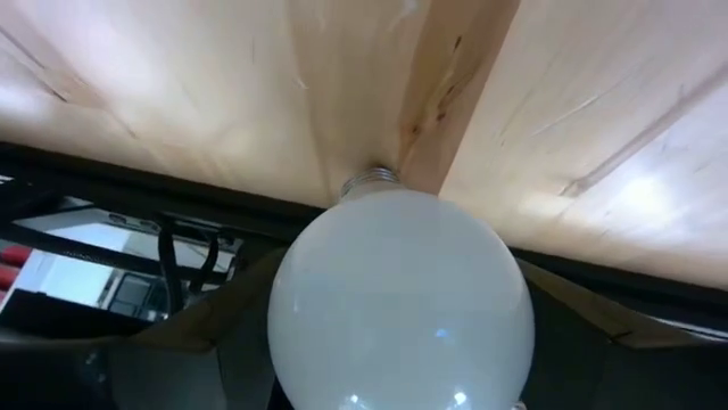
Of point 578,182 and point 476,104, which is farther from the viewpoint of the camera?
point 578,182

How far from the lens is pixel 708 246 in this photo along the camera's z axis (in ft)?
0.492

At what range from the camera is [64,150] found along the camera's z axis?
19.7 centimetres

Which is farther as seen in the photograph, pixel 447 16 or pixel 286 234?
pixel 286 234

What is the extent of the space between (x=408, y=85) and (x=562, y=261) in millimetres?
132

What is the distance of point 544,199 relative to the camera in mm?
144

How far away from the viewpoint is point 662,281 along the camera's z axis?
0.580 ft

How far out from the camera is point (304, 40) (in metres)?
0.098

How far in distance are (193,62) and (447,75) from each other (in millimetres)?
76

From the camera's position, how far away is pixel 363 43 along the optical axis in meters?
0.095

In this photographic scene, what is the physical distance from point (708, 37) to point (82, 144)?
23.6cm

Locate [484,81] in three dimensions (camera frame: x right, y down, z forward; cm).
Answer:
(3.2, -3.2, 9.8)

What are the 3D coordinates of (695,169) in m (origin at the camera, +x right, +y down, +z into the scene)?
(0.100, -0.010, 0.111)

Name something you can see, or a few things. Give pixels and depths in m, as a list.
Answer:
- white lightbulb (400, 308): 0.071 m

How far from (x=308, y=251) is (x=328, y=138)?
6.6 cm

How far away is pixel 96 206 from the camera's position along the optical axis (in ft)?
0.652

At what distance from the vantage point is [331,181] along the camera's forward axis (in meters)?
0.165

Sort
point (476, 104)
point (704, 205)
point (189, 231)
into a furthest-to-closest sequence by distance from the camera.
point (189, 231)
point (704, 205)
point (476, 104)
